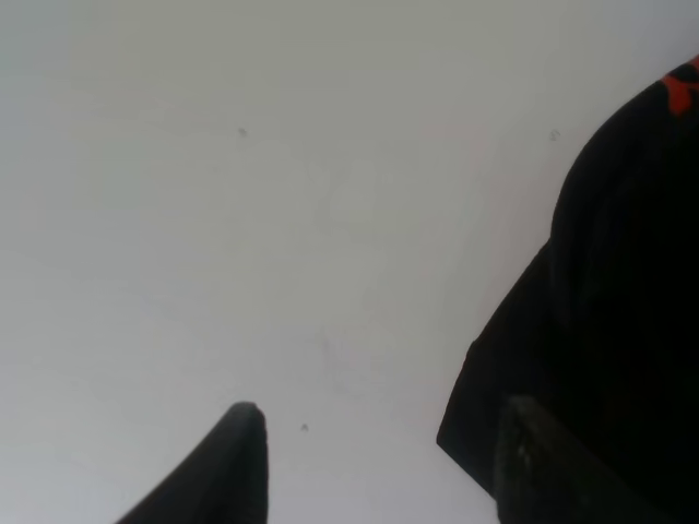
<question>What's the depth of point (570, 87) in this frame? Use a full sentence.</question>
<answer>Looking through the camera, point (570, 87) is about 27.0 cm away.</answer>
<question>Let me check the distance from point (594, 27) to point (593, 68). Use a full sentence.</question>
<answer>A straight line from point (594, 27) to point (593, 68) would be 1.7 cm long.</answer>
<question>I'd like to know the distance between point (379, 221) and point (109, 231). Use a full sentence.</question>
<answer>A string stretched from point (379, 221) to point (109, 231) would measure 11.1 cm.</answer>
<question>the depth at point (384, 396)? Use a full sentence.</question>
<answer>The range from the camera to point (384, 396) is 25.7 cm.</answer>
